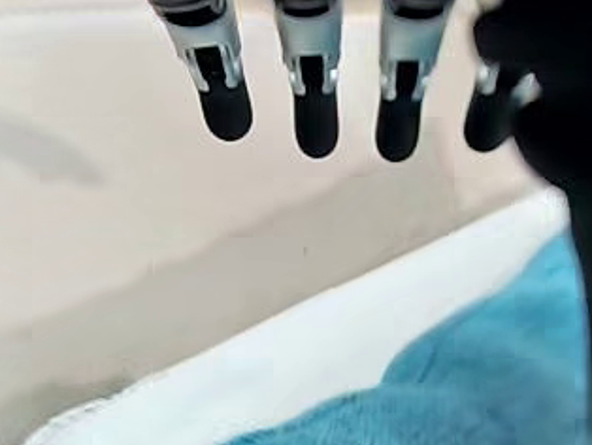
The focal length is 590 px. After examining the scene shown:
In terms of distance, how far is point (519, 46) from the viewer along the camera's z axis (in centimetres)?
6.6

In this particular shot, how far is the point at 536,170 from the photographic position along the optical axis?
2.82 inches

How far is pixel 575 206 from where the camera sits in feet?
0.221

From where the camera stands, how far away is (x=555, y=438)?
0.160 meters

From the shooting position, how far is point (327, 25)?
156mm

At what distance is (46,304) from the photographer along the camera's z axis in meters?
0.220
